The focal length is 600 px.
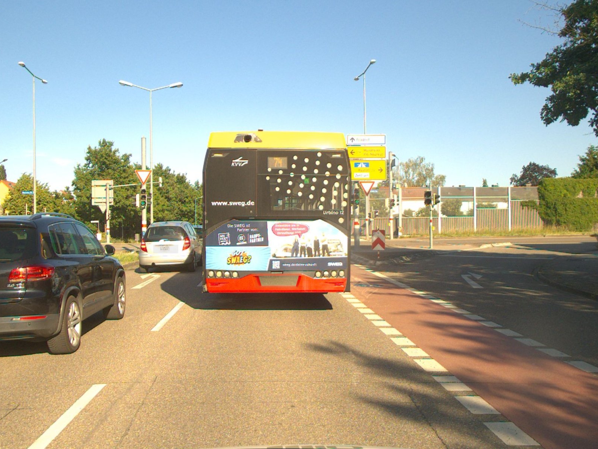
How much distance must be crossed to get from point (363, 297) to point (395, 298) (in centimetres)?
69

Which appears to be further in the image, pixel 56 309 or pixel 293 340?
pixel 293 340

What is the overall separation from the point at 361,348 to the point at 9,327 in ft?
13.4

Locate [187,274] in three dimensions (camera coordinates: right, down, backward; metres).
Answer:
(-3.40, 1.46, -18.24)

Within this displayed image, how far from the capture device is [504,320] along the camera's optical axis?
397 inches

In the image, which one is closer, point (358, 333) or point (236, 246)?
point (358, 333)

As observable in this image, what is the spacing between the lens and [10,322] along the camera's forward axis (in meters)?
6.25

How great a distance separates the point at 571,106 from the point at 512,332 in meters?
8.03

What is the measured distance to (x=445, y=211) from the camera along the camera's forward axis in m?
75.4

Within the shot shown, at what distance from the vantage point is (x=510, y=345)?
7.92m

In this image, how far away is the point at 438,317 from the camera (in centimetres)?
1018

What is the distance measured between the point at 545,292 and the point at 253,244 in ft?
25.3

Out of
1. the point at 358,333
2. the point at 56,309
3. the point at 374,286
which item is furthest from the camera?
the point at 374,286

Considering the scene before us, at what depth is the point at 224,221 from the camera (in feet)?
33.0

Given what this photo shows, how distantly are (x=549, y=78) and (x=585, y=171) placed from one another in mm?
63382

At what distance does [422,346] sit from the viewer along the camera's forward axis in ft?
25.3

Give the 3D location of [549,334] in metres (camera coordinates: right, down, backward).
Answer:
(3.58, 1.50, -8.73)

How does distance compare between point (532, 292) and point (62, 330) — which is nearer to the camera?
point (62, 330)

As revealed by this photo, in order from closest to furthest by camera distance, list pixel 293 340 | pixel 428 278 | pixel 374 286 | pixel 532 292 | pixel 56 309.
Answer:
1. pixel 56 309
2. pixel 293 340
3. pixel 532 292
4. pixel 374 286
5. pixel 428 278

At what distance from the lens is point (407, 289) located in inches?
571

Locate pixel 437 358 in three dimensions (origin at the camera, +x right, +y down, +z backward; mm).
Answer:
(1598, 1480, -7048)

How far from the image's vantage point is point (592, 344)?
8.14m

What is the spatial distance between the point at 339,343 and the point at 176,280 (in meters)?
9.32
